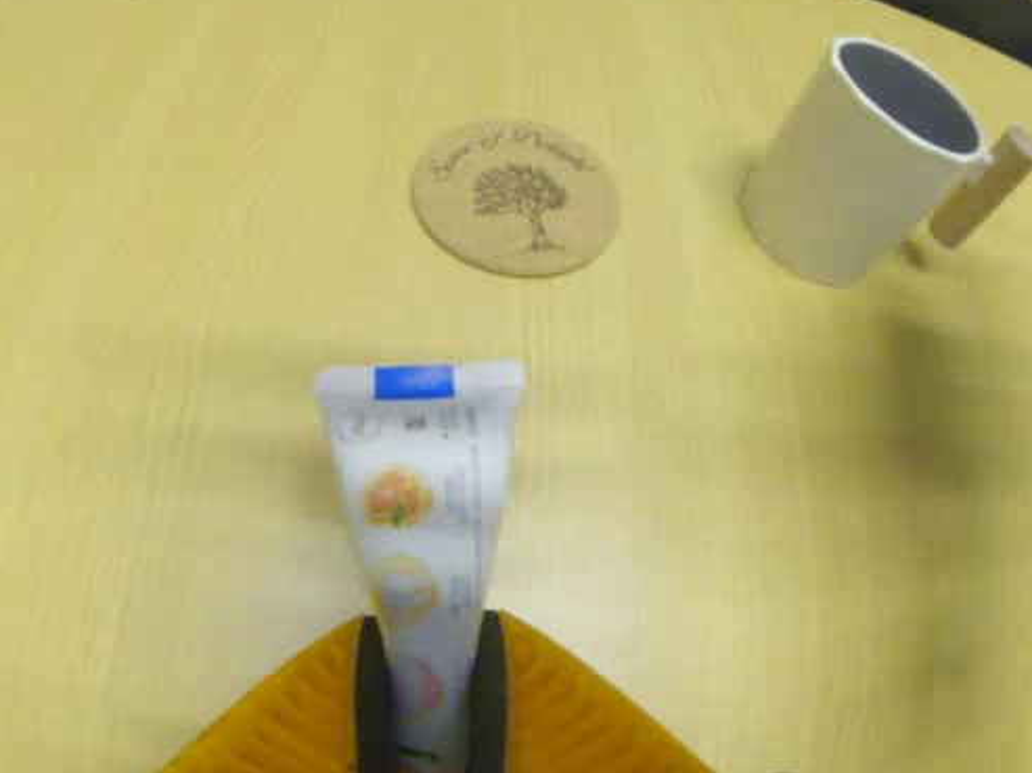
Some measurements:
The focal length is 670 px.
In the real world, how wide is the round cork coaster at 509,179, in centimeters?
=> 9.4 cm
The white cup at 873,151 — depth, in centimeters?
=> 21.8 cm
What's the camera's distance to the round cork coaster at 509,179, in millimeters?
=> 299 mm
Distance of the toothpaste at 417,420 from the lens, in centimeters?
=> 11.3 cm
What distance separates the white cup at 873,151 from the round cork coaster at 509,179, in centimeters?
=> 16.4 cm
